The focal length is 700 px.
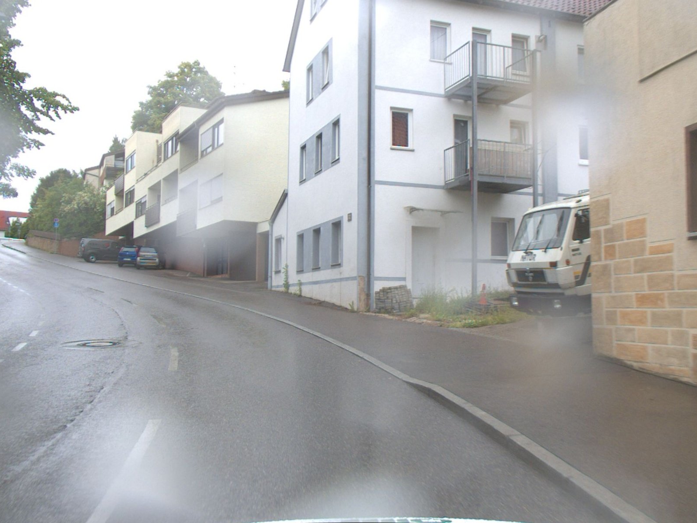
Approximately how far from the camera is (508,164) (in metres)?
19.0

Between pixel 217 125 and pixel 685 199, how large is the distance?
30.4 m

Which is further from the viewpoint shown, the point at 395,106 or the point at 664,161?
the point at 395,106

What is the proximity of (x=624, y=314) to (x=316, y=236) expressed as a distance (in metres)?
14.9

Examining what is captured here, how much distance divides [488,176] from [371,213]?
3.31 m

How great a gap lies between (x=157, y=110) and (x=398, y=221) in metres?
65.7

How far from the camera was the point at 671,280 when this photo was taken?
832 cm

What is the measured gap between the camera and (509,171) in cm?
1905

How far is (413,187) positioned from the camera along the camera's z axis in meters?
19.8

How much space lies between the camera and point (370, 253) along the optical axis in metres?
19.2

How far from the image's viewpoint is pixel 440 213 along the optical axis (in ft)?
65.9

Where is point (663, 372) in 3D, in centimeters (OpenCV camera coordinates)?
(380, 128, 842)

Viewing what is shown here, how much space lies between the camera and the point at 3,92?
50.3ft

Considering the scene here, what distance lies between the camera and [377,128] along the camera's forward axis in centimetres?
1951

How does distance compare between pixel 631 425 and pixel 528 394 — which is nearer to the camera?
pixel 631 425

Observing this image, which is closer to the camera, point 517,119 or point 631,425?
point 631,425

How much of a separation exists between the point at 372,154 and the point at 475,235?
3564mm

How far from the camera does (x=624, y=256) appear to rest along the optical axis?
9262 mm

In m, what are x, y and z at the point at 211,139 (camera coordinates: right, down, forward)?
(-7.12, -6.08, 36.82)

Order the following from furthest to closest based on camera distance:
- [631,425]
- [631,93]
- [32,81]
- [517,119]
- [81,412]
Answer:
[517,119]
[32,81]
[631,93]
[81,412]
[631,425]

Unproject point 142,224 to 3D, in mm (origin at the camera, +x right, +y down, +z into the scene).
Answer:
(-14991, -2585, 51393)

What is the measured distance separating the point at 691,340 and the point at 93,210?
2662 inches

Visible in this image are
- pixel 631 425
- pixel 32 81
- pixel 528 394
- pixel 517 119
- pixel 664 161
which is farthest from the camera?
pixel 517 119
